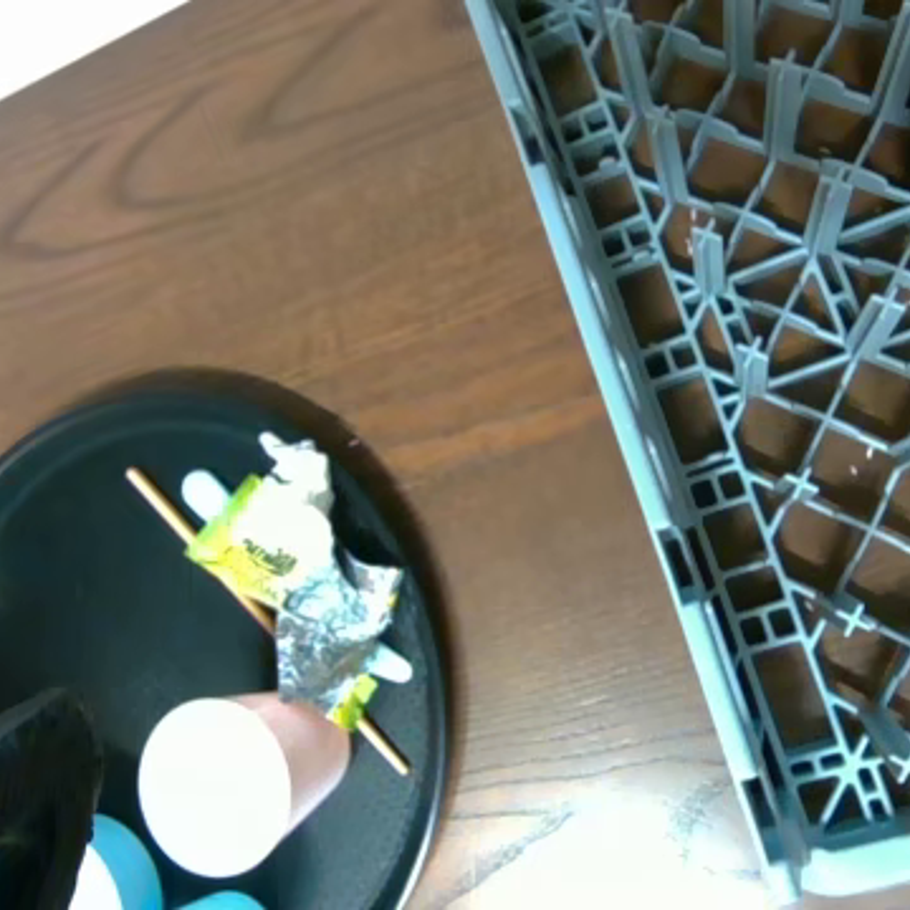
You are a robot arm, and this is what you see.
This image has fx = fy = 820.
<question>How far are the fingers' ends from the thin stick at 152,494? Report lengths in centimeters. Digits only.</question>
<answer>44.0</answer>
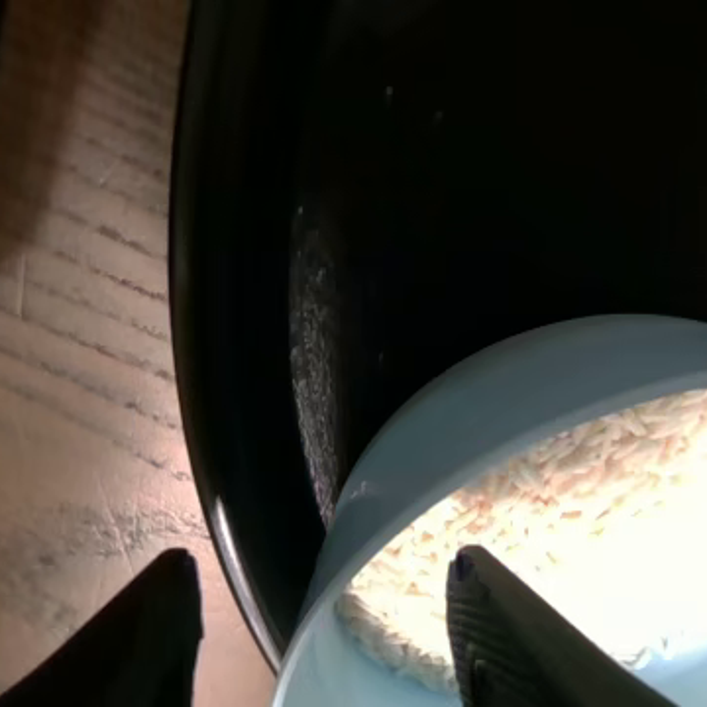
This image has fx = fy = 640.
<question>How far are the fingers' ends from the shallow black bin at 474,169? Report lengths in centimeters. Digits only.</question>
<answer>6.8</answer>
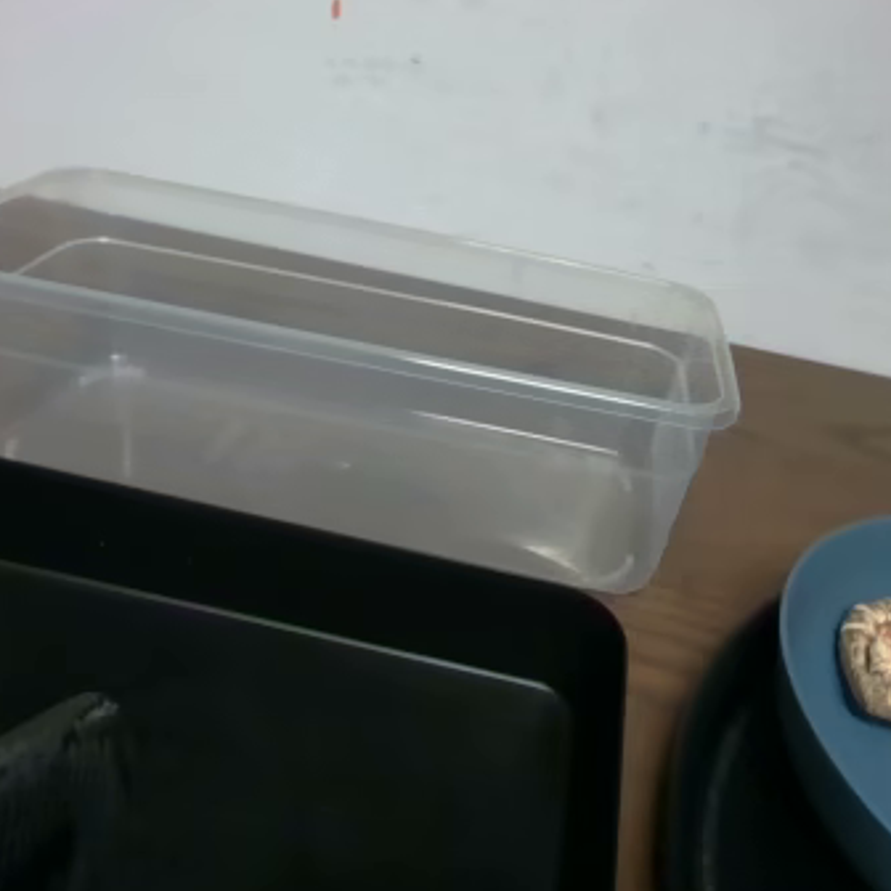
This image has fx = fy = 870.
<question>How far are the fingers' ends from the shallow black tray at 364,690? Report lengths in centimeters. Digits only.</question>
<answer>21.8</answer>
